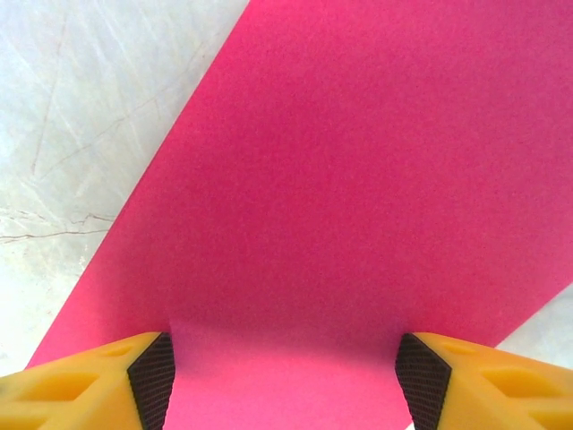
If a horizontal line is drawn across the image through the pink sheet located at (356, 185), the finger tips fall below it.
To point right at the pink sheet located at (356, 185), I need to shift 15 mm right and 44 mm up.
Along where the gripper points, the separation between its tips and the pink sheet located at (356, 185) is 6 mm.
